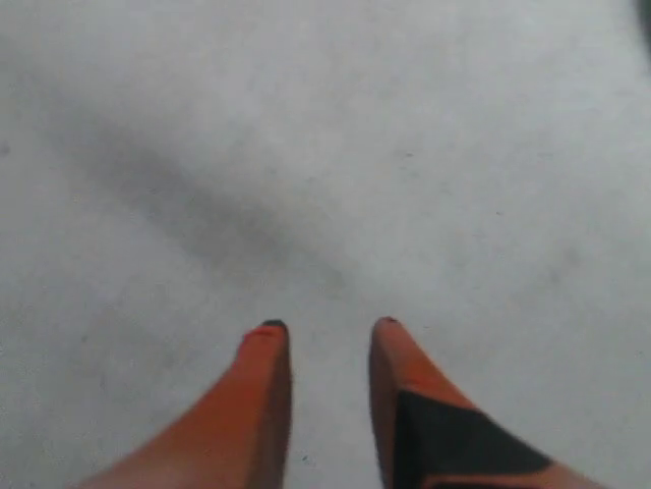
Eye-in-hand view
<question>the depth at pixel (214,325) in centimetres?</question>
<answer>26 cm</answer>
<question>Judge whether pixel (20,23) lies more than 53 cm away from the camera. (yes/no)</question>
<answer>no</answer>
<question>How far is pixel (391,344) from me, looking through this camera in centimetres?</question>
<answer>10 cm</answer>
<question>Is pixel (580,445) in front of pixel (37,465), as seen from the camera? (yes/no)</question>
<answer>yes</answer>
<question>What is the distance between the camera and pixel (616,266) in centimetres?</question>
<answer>23 cm</answer>
